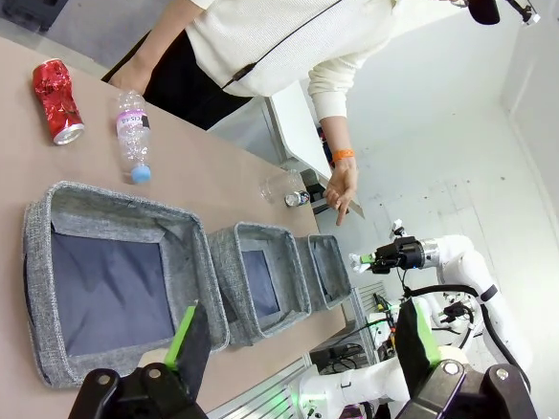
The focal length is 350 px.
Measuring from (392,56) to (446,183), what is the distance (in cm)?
173.5

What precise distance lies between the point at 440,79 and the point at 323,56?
2.468 metres

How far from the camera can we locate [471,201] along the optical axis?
337.1 cm

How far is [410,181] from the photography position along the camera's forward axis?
3685mm

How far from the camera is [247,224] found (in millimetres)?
670

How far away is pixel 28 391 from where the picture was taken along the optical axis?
26.9cm

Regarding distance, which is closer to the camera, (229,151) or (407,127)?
(229,151)

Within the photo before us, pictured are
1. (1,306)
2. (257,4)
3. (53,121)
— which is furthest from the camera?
(257,4)

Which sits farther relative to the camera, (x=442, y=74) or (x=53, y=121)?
(x=442, y=74)

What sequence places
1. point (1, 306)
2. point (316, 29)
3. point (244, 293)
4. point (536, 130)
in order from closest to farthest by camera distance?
1. point (1, 306)
2. point (244, 293)
3. point (316, 29)
4. point (536, 130)

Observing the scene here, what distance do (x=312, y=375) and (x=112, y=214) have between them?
0.905 metres

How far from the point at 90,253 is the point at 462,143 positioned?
153.62 inches

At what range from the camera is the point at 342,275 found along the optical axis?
1171mm

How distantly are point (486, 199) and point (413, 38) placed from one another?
2.038 metres

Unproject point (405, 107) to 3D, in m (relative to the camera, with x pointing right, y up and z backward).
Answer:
(1.221, 1.000, -3.132)

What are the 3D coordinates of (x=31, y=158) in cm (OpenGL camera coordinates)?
(-33.7, 7.2, -38.3)

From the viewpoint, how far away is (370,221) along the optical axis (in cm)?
380.9

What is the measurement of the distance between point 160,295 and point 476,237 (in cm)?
360.7

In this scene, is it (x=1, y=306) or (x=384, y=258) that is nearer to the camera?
(x=1, y=306)

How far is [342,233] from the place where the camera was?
12.885ft

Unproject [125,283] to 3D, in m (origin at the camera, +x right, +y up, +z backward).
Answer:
(-0.223, -0.106, -0.462)

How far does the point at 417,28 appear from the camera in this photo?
2.048 meters

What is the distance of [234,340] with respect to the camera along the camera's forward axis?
0.611m
